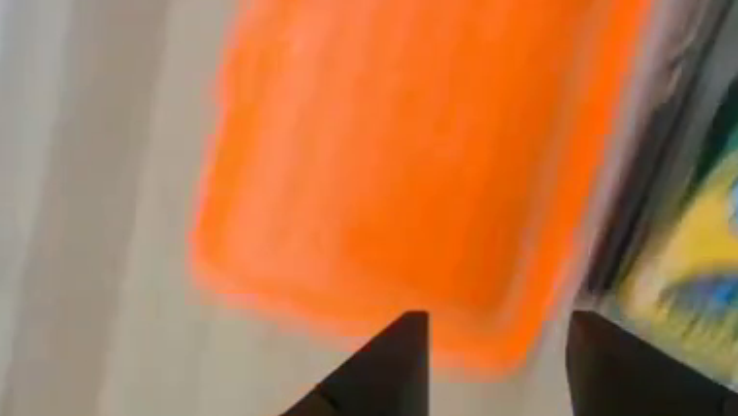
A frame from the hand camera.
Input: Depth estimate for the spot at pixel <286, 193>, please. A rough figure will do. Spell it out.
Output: twenty-seven centimetres
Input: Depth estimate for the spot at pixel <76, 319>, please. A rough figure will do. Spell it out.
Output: thirty centimetres
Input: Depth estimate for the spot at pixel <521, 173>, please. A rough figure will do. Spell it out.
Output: twenty-five centimetres
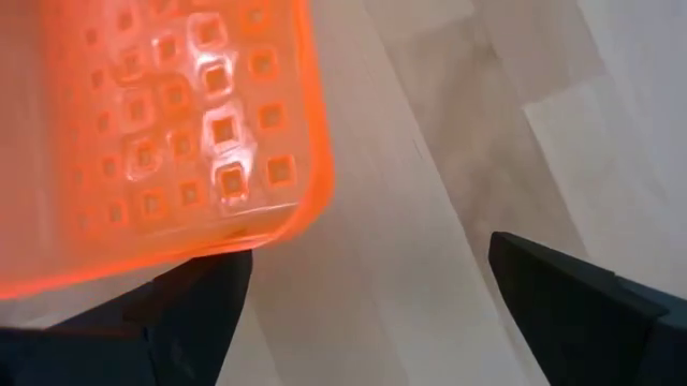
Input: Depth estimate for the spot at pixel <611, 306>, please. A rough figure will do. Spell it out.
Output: seven centimetres
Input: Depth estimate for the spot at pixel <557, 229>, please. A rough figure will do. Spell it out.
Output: fifteen centimetres
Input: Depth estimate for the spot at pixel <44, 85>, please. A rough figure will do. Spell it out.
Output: fourteen centimetres
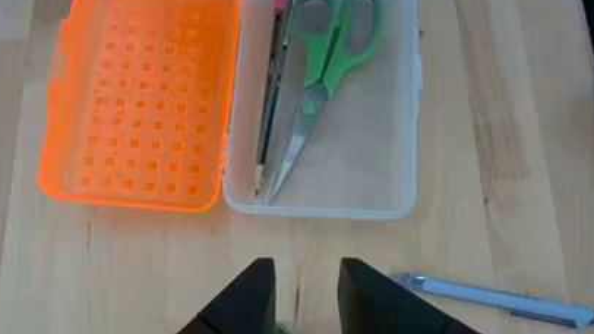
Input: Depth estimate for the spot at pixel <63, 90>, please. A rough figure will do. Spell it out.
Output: thirty-six centimetres
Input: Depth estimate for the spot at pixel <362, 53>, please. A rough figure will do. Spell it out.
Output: thirty-nine centimetres
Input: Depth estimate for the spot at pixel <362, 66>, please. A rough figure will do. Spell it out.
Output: thirty-nine centimetres
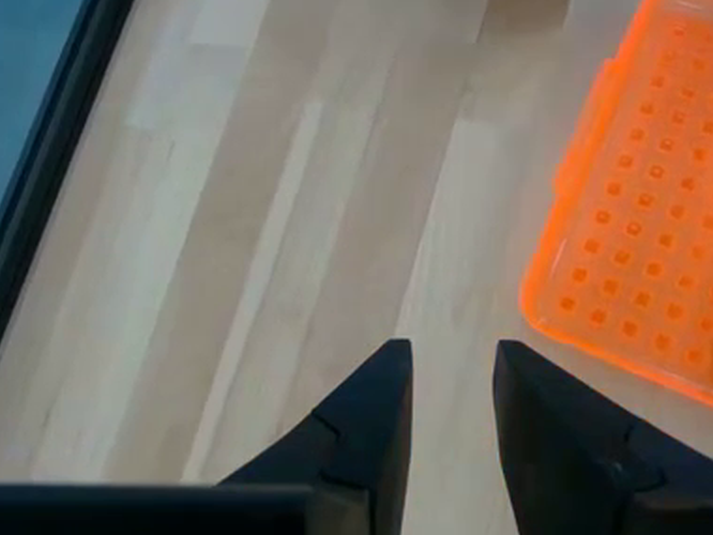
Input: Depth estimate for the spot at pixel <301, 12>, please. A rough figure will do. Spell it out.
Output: forty centimetres
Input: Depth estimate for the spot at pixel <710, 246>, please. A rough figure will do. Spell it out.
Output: thirty centimetres
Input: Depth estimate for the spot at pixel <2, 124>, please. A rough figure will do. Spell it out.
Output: one hundred sixty-one centimetres
